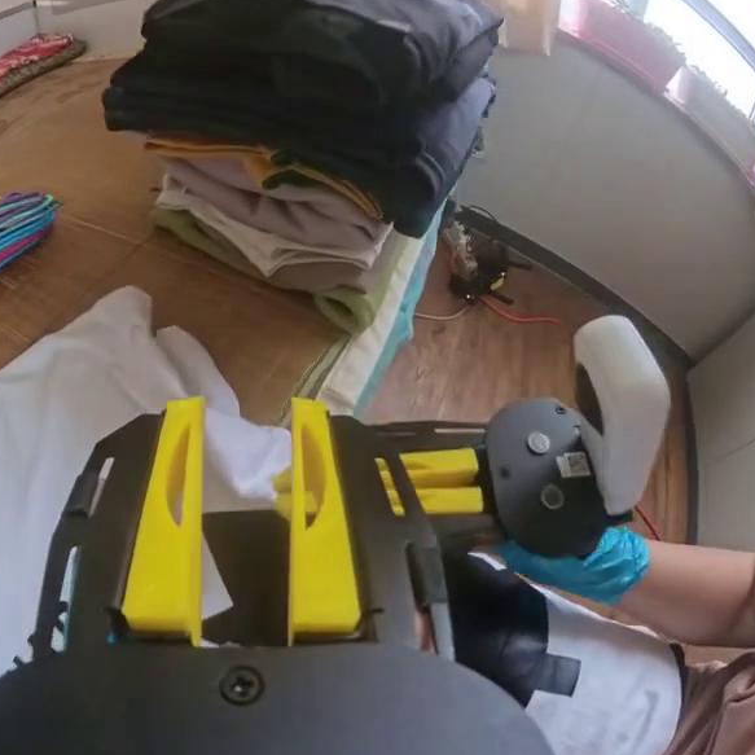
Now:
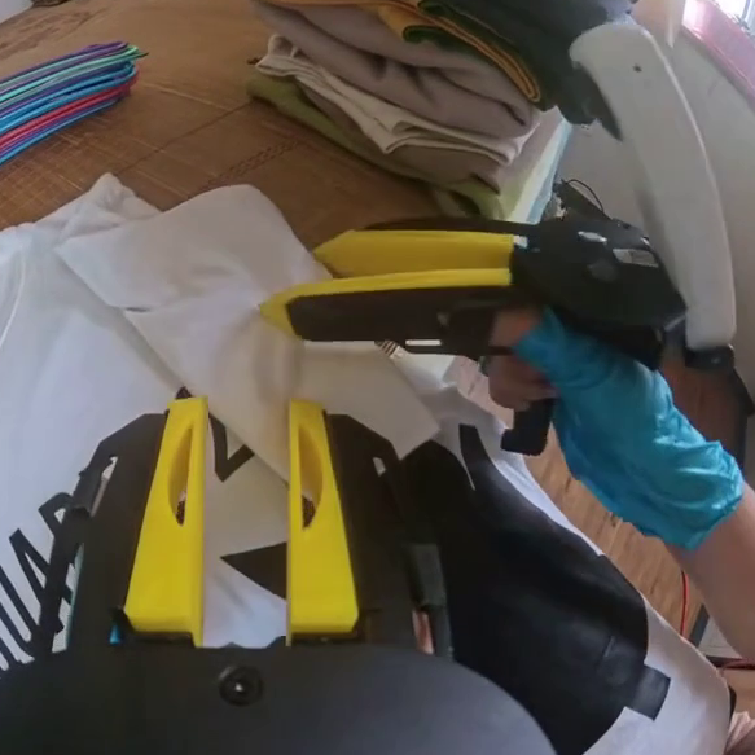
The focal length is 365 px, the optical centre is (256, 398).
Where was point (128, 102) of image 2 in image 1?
[52, 239]
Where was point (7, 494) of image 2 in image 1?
[19, 606]
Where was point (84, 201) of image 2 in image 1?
[31, 352]
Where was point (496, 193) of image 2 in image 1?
[363, 293]
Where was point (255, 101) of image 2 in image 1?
[159, 231]
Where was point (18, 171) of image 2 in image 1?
out of view
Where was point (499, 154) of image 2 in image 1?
[360, 261]
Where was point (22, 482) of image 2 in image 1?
[29, 596]
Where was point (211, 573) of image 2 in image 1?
hidden
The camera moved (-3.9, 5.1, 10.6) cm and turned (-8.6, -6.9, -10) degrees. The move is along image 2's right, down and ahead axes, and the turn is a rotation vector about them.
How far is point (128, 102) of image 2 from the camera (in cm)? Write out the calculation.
In image 1: (52, 239)
Lens distortion: too large to triangulate
Estimated depth ≈ 47.9 cm
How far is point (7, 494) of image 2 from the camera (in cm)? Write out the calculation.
In image 1: (19, 606)
Lens distortion: too large to triangulate
Estimated depth ≈ 25.5 cm
